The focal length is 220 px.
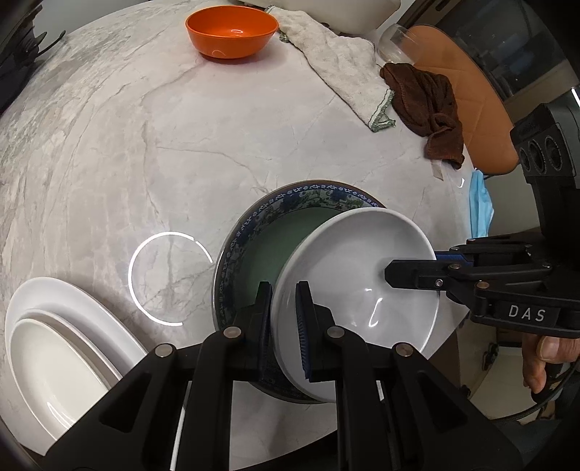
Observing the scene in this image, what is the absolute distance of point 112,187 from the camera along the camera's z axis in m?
0.156

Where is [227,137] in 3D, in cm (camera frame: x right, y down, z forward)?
(-5.4, -9.2, 19.6)

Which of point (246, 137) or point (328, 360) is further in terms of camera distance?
point (246, 137)

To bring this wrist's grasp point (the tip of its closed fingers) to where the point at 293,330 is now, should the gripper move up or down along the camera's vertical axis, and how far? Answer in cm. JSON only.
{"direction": "down", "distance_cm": 2.6}

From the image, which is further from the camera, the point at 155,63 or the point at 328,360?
the point at 155,63

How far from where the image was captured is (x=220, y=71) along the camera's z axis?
20.7 centimetres

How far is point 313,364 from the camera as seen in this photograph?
64 millimetres

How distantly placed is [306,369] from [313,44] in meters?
0.347

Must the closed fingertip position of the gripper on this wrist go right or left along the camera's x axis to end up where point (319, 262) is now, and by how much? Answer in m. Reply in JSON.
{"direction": "right", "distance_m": 0.024}

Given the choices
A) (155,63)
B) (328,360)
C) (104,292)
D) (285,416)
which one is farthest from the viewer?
(155,63)

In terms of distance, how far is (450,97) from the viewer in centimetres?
23.2

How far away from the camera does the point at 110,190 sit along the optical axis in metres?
0.156

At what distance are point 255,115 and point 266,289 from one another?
181mm

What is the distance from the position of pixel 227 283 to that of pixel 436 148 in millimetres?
345

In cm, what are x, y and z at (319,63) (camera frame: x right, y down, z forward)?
(4.9, -22.6, 23.4)

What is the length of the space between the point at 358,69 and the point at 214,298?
355mm

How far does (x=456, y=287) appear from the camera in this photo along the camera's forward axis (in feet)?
0.252

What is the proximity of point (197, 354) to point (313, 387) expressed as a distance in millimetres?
75

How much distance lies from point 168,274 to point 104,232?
0.240ft

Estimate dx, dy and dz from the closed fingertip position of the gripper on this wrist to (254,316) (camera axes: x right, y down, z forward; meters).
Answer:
(-0.012, 0.001, -0.041)

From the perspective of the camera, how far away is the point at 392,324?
0.138m

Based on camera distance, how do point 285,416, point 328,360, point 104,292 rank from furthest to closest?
point 285,416
point 104,292
point 328,360

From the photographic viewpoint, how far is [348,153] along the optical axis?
0.764 ft

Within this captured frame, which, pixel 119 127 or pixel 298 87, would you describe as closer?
pixel 119 127

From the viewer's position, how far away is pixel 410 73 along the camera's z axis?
24.6 cm

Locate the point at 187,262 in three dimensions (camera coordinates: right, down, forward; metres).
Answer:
(-0.077, 0.024, 0.168)

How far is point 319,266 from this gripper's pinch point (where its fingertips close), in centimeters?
3.0
